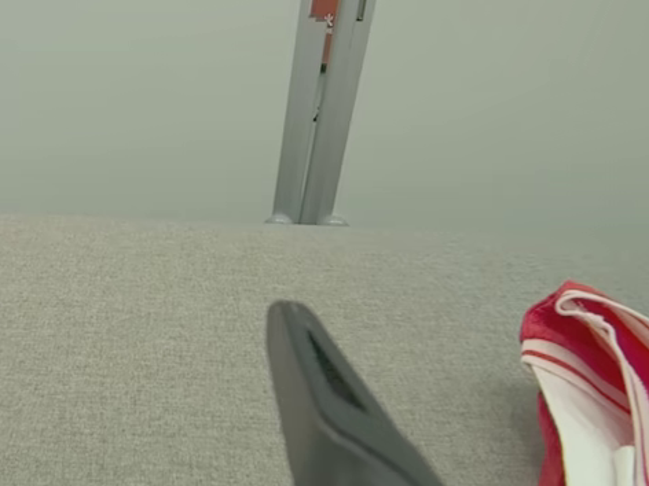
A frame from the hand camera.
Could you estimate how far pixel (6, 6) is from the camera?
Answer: Its depth is about 66.1 centimetres.
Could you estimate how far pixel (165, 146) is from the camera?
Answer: Its depth is about 77.6 centimetres.
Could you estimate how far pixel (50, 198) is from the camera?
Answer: Its depth is about 76.1 centimetres.
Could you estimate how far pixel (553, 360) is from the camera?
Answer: Its depth is about 30.6 centimetres.
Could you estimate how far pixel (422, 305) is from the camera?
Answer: Its depth is about 41.0 centimetres.
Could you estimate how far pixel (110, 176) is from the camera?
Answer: Its depth is about 77.4 centimetres.
